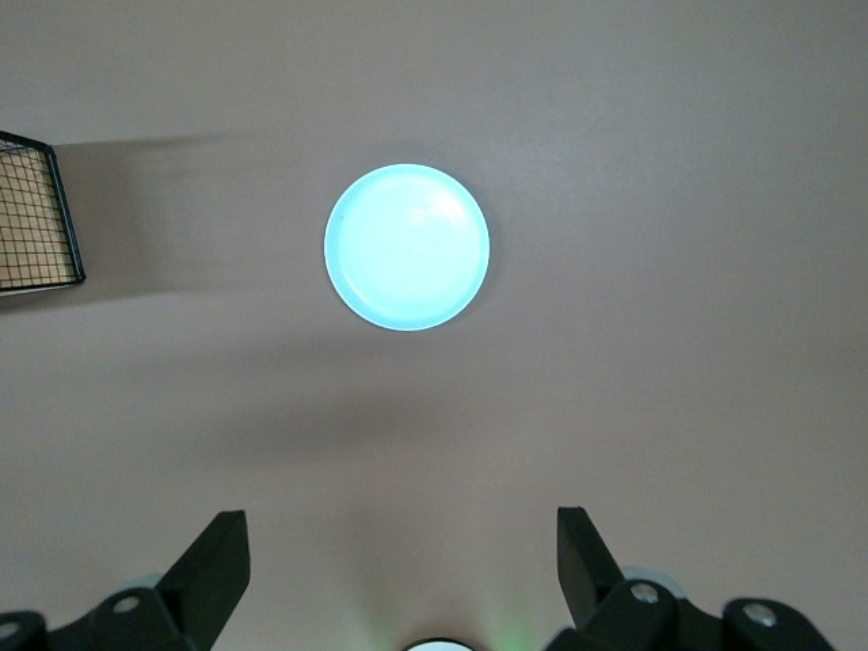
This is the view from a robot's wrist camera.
I'm about to grab the pale blue plate @ <404, 231>. How wide is it?
a) 18 centimetres
b) 30 centimetres
Answer: a
Quick one: depth of the pale blue plate @ <404, 231>?
a) 230 centimetres
b) 453 centimetres
c) 60 centimetres
d) 117 centimetres
Answer: c
